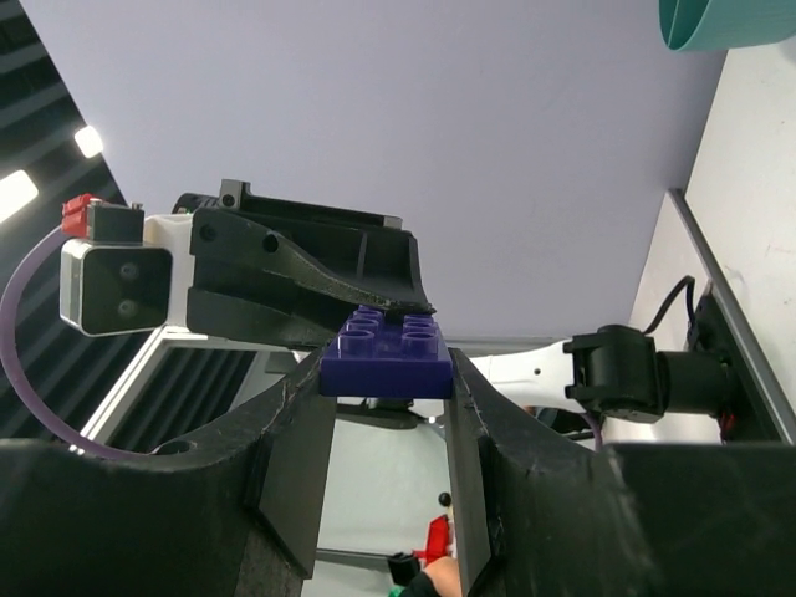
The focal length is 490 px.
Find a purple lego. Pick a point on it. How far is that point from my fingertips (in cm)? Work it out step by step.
Where the fingertips would meet: pixel (389, 356), depth ≈ 14.9 cm
Purple lego: pixel (377, 360), depth ≈ 11.5 cm
Ahead = object depth − fingertip depth = 11.5 − 14.9 = -3.4 cm
Right of the fingertips ≈ -0.2 cm
Down from the fingertips ≈ -0.3 cm
Total distance = √(ahead² + right² + down²) = √((-3.4)² + (-0.2)² + (-0.3)²) = 3.4 cm
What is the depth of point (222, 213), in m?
0.210
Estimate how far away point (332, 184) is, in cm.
75.3
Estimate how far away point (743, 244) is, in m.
0.471
